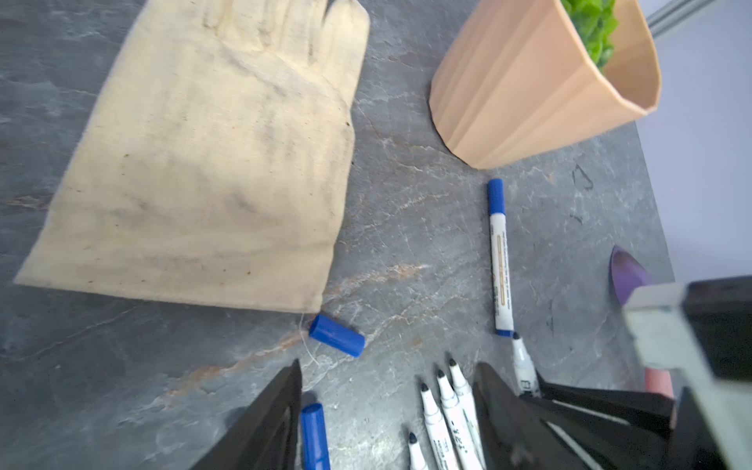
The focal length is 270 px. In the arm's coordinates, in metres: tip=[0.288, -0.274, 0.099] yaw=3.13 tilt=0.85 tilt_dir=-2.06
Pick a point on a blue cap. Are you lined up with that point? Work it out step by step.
Blue cap: at (327, 331)
Spot straight below the gripper: (316, 352)
Error right in the picture: about 0.003 m
Error up in the picture: about 0.012 m
Picture right, in the arm's axes = (cos(yaw), sin(yaw)) = (cos(3.13), sin(3.13)) = (-1.000, 0.012)
Picture up, in the arm's axes = (-sin(yaw), cos(yaw)) = (-0.012, -1.000)
Move = error right * picture right + error up * picture up = 0.003 * (-1.000, 0.012) + 0.012 * (-0.012, -1.000) = (-0.003, -0.012) m
Goal = tip + move = (0.288, -0.274) + (-0.003, -0.012) = (0.285, -0.286) m
Distance to move = sqrt((-0.003)^2 + (-0.012)^2) = 0.012 m
Lined up (within 0.02 m)? 0.012 < 0.02, so yes
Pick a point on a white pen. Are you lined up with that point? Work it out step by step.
White pen: at (450, 402)
Spot straight below the gripper: (316, 352)
Error right in the picture: about 0.095 m
Error up in the picture: about -0.037 m
Picture right, in the arm's axes = (cos(yaw), sin(yaw)) = (cos(3.13), sin(3.13)) = (-1.000, 0.012)
Picture up, in the arm's axes = (-sin(yaw), cos(yaw)) = (-0.012, -1.000)
Move = error right * picture right + error up * picture up = 0.095 * (-1.000, 0.012) + (-0.037) * (-0.012, -1.000) = (-0.095, 0.038) m
Goal = tip + move = (0.288, -0.274) + (-0.095, 0.038) = (0.193, -0.236) m
Distance to move = sqrt((-0.095)^2 + 0.038^2) = 0.102 m
Lined up (within 0.02 m)? 0.102 >= 0.02, so no
